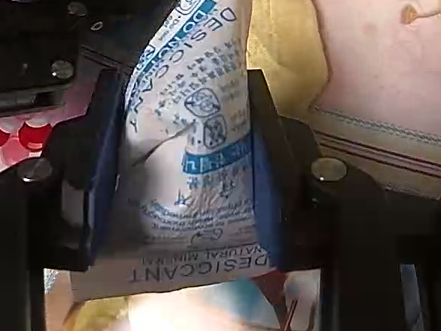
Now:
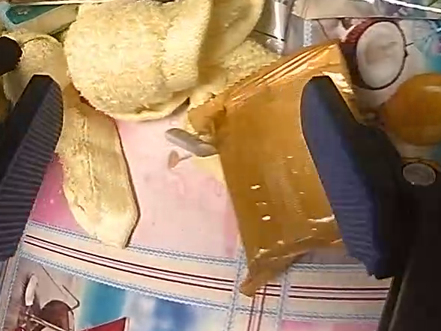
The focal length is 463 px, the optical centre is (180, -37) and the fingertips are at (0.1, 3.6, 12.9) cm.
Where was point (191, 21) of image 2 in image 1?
out of view
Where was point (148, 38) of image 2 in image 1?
out of view
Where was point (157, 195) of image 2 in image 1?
[384, 52]
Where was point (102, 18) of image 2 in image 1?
out of view
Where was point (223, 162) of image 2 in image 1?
out of view
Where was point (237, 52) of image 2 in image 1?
out of view
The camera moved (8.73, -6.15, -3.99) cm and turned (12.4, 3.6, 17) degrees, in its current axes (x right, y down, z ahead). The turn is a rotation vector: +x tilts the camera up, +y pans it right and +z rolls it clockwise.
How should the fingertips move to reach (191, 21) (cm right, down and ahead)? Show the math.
In image 1: out of view, so can't triangulate
Depth ~ 17.6 cm
Right of the camera = (x - centre x) * depth / focal length = (191 - 180) * 17.6 / 463 = 0.4 cm
Down from the camera = (y - centre y) * depth / focal length = (21 - (-37)) * 17.6 / 463 = 2.2 cm
From the fingertips = (right, down, depth) - fingertips = (0.4, 2.2, 17.6) - (0.1, 3.6, 12.9) = (0.3, -1.4, 4.7) cm
Between the fingers? no
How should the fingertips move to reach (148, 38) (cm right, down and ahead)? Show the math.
In image 1: out of view, so can't triangulate
Depth ~ 18.1 cm
Right of the camera = (x - centre x) * depth / focal length = (148 - 180) * 18.1 / 463 = -1.3 cm
Down from the camera = (y - centre y) * depth / focal length = (38 - (-37)) * 18.1 / 463 = 2.9 cm
From the fingertips = (right, down, depth) - fingertips = (-1.3, 2.9, 18.1) - (0.1, 3.6, 12.9) = (-1.4, -0.7, 5.2) cm
Between the fingers? no
